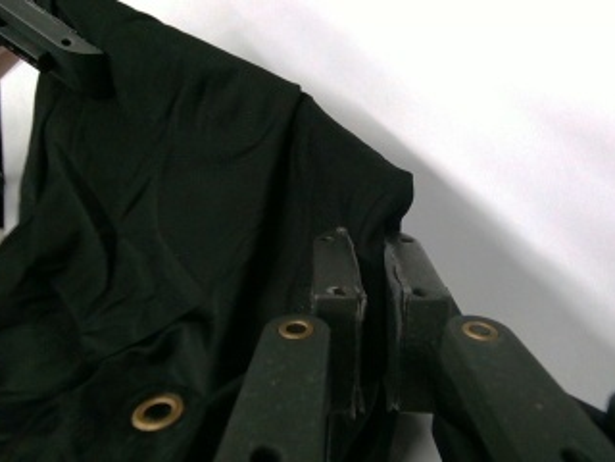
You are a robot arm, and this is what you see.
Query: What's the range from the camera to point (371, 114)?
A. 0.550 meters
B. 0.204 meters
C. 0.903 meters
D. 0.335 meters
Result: B
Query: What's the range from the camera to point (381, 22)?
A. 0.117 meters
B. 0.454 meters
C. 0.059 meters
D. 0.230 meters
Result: D
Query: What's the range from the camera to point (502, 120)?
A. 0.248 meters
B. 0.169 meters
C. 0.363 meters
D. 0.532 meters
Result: B
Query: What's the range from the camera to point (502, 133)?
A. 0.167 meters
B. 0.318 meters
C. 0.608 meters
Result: A
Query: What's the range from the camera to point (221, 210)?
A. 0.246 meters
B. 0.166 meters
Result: B
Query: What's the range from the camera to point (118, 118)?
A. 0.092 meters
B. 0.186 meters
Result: B
